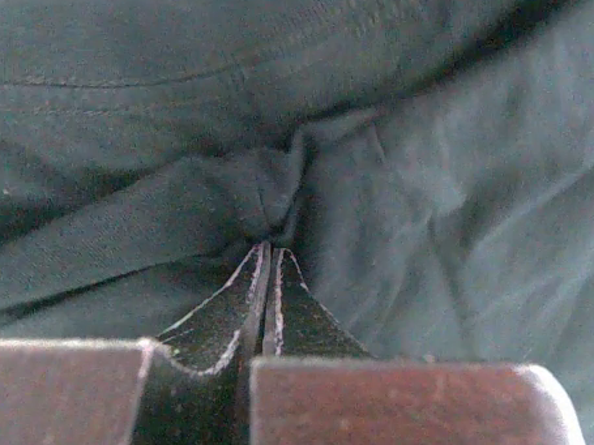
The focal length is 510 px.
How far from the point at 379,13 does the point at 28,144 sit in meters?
0.09

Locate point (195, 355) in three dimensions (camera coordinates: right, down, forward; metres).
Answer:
(-0.014, 0.019, 0.073)

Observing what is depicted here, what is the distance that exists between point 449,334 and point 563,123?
84 mm

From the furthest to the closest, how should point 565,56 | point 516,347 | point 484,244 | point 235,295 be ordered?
1. point 516,347
2. point 484,244
3. point 565,56
4. point 235,295

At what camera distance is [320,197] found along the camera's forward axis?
145 millimetres

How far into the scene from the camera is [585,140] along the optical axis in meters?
0.16

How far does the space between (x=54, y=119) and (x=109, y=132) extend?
1.3 centimetres

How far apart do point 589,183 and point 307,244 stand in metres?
0.10

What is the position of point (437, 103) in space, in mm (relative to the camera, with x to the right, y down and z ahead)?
(40, -33, 142)

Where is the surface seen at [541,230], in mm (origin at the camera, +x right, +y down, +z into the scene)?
(85, 3, 177)

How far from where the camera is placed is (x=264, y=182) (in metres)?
0.14

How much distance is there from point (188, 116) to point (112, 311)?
0.196 feet

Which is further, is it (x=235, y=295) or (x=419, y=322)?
(x=419, y=322)

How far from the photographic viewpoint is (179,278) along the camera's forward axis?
0.14 m

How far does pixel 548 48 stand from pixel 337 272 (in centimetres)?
9.0

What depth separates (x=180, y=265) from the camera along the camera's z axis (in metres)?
0.14

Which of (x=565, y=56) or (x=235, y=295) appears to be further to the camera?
(x=565, y=56)

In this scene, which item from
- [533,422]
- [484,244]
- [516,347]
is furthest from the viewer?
[516,347]

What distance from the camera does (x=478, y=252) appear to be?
0.556 feet

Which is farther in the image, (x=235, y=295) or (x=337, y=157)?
(x=337, y=157)

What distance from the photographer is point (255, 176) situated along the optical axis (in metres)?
0.14

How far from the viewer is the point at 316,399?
0.03 metres

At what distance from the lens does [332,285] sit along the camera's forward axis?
0.16 metres
